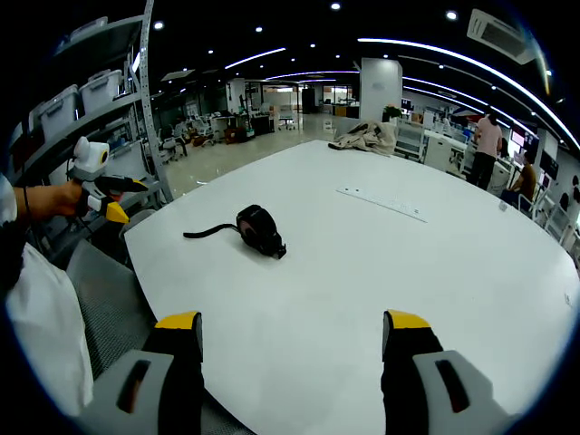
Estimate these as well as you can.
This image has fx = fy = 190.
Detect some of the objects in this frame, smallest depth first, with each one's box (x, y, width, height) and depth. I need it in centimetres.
1. black tape measure: [183, 205, 103, 54]; 34.1 cm
2. white ruler: [336, 187, 91, 36]; 49.1 cm
3. beige cloth: [329, 121, 67, 35]; 99.8 cm
4. grey mesh chair: [334, 117, 28, 23]; 121.2 cm
5. grey mesh chair: [395, 121, 30, 41]; 230.3 cm
6. green potted plant: [382, 105, 19, 17]; 283.0 cm

